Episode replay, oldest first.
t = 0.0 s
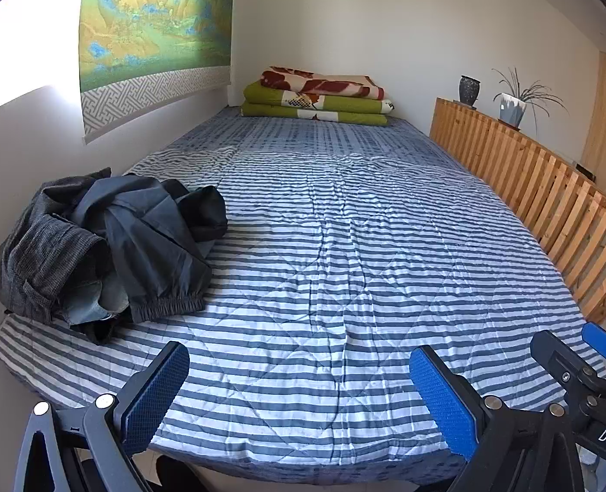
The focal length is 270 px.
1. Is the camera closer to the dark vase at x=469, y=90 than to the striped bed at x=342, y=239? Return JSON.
{"estimate": false}
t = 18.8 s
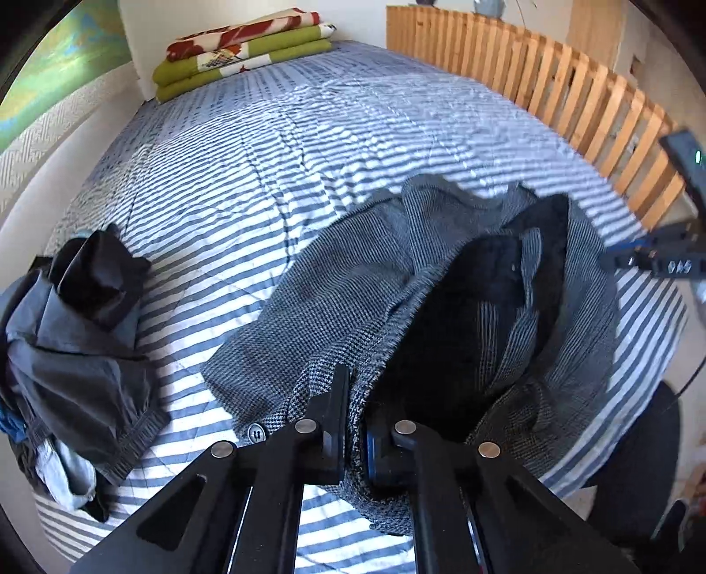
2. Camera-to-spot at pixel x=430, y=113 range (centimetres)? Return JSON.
{"estimate_cm": 40.9}
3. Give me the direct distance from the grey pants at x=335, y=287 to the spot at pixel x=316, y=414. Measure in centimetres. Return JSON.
{"estimate_cm": 13.0}
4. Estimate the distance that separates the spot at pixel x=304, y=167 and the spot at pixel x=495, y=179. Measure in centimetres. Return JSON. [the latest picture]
{"estimate_cm": 25.8}
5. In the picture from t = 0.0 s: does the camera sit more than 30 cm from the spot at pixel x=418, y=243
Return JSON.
{"estimate": true}
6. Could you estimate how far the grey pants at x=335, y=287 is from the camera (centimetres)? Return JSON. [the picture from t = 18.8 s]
{"estimate_cm": 21.0}
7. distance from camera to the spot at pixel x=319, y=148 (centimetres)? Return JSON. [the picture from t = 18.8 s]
{"estimate_cm": 35.1}
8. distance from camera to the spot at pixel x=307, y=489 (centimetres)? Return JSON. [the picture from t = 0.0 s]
{"estimate_cm": 51.0}
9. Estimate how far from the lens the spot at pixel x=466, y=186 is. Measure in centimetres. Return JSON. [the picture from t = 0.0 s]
{"estimate_cm": 87.2}
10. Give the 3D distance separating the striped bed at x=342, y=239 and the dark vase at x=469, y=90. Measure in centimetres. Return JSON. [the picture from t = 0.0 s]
{"estimate_cm": 140.2}
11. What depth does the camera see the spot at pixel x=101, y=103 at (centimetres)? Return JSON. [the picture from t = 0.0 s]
{"estimate_cm": 57.4}
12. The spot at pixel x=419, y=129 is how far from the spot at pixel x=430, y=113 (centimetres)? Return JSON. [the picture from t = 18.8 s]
{"estimate_cm": 9.0}
